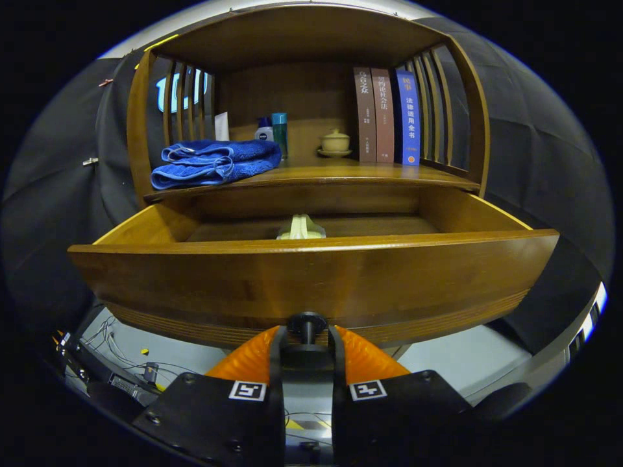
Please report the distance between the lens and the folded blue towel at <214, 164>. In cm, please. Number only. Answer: 25.3
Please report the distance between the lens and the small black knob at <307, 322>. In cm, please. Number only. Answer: 12.8
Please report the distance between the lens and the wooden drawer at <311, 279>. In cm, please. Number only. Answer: 12.3
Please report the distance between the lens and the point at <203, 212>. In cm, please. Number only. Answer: 41.4
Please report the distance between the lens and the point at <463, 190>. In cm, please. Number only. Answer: 26.1
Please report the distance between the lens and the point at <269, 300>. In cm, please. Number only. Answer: 12.9
